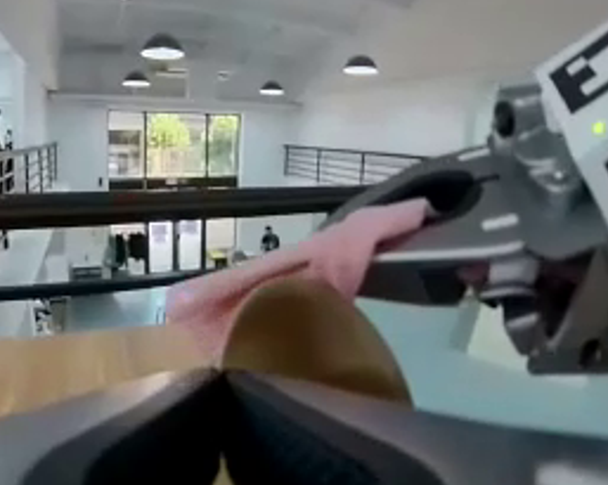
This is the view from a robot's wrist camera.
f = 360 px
<question>closer one? point (332, 240) / point (514, 10)</question>
<answer>point (332, 240)</answer>
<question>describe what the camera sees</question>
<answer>A robot gripper is next to a pink cloth and a rounded brown object, with another gripper at the right and a big white hall with railings and hanging lights behind.</answer>
<question>Depth reading at point (471, 176) (m)?</question>
<answer>0.18</answer>
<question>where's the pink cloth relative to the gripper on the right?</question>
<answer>The pink cloth is at the tip of the right-hand gripper, extending to its left.</answer>
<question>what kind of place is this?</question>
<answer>It's a large indoor space with white walls, a high ceiling and upper-level railings.</answer>
<question>How far into the scene is the cloth located at (337, 254), counting from the camera (m)?</question>
<answer>0.17</answer>
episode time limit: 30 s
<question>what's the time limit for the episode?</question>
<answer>30 s</answer>
